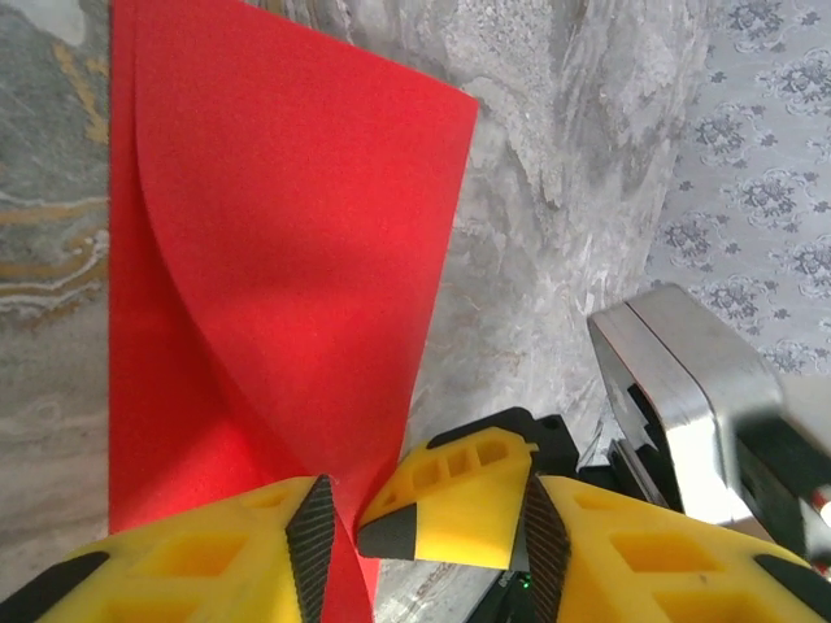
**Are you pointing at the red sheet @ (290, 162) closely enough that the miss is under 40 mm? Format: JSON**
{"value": false}

